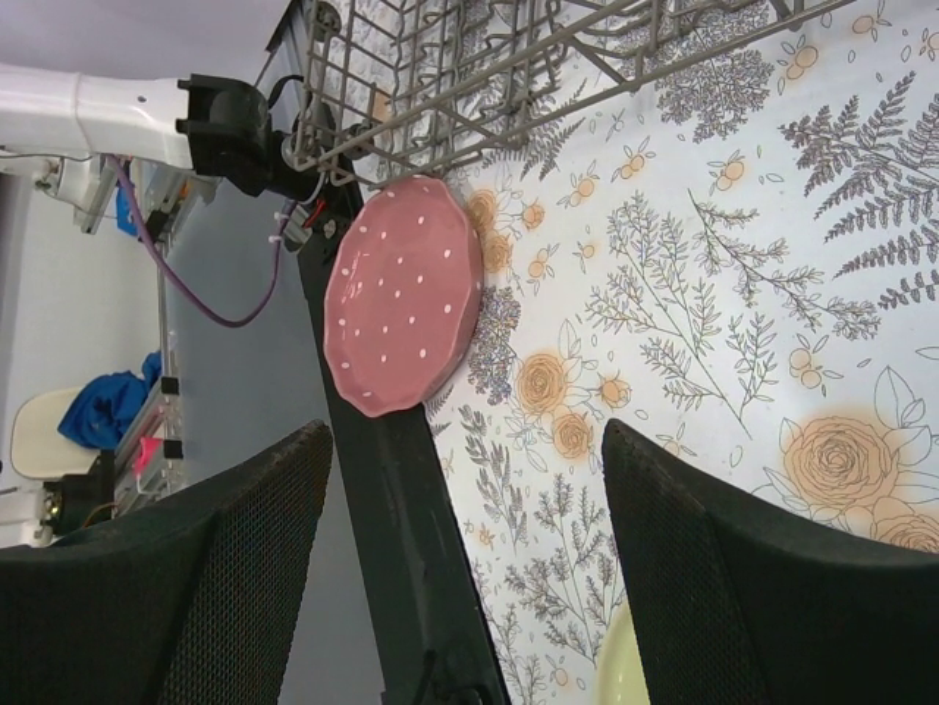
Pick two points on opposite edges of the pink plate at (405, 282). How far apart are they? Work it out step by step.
Physical size ≈ 19.2 cm
Edges: (369, 416), (436, 181)
Apparent size = √((436 - 369)² + (416 - 181)²) = 244 px
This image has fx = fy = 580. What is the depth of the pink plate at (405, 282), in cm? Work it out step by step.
Depth = focal length × physical size / apparent size = 580 × 19.2 / 244 = 45.6 cm
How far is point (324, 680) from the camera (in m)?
0.498
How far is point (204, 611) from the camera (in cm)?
8.0
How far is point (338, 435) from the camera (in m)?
0.535
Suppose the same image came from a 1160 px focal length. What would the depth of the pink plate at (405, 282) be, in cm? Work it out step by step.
Depth = focal length × physical size / apparent size = 1160 × 19.2 / 244 = 91.3 cm
